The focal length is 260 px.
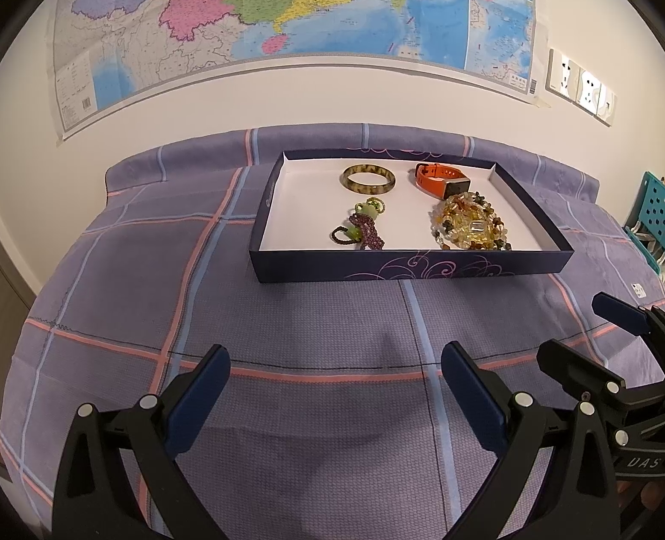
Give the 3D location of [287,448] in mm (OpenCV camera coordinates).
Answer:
(-24, 93, 113)

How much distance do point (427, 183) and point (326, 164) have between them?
0.408 feet

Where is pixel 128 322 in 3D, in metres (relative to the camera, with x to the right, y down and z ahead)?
(-0.162, 0.041, 0.159)

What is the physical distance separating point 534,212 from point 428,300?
198 mm

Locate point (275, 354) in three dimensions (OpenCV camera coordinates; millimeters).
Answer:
(-35, 52, 153)

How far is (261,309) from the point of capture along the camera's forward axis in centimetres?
17.6

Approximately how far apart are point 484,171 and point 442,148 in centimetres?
7.8

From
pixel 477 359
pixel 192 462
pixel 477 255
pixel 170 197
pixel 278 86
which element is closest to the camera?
pixel 192 462

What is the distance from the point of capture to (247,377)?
141 millimetres

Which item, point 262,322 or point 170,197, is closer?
point 262,322

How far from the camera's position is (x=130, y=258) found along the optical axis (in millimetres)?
205

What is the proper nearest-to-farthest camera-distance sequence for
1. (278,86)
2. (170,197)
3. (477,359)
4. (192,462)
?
1. (192,462)
2. (477,359)
3. (170,197)
4. (278,86)

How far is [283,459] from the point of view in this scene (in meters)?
0.109

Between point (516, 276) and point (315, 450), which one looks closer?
point (315, 450)

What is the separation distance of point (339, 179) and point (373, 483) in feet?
0.955

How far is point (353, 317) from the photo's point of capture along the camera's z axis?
174mm

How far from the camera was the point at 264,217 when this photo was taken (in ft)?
0.694

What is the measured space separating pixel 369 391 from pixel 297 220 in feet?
0.547

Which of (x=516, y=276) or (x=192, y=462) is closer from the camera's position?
(x=192, y=462)

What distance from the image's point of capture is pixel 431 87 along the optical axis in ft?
0.998

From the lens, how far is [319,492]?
0.096 meters

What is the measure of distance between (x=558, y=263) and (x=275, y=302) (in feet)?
0.866

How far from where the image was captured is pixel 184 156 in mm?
347
